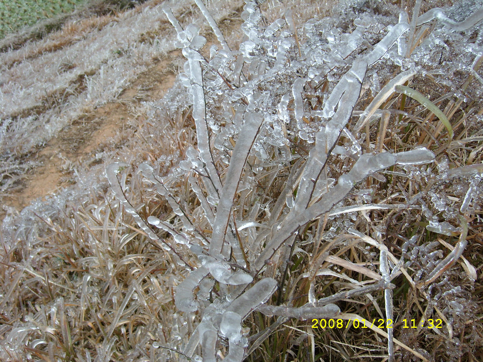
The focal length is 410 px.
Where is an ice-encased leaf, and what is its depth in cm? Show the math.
Location: (301, 310)
Opposite edges: (256, 309), (339, 312)
Size in pixels = sqrt((339 - 256)^2 + (312 - 309)^2) = 83 px
True size: about 11.2 cm
Depth = focal length * true size / size in pixels = 410 * 11.2 / 83 = 55.3 cm
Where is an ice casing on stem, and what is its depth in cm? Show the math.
Location: (234, 179)
Opposite edges: (211, 255), (254, 113)
Size in pixels = sqrt((254 - 211)^2 + (255 - 113)^2) = 148 px
True size: about 19.1 cm
Depth = focal length * true size / size in pixels = 410 * 19.1 / 148 = 52.9 cm
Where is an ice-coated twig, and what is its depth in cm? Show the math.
Location: (201, 114)
Opposite edges: (190, 48), (216, 188)
Size in pixels = sqrt((216 - 190)^2 + (188 - 48)^2) = 142 px
True size: about 21.2 cm
Depth = focal length * true size / size in pixels = 410 * 21.2 / 142 = 61.2 cm
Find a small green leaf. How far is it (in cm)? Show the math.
Location: (427, 105)
Opposite edges: (396, 85), (453, 133)
Size in pixels = sqrt((453 - 396)^2 + (133 - 85)^2) = 75 px
True size: about 13.0 cm
Depth = focal length * true size / size in pixels = 410 * 13.0 / 75 = 71.1 cm
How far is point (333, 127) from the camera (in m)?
0.53
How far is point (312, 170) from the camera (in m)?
0.57
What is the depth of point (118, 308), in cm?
100.4
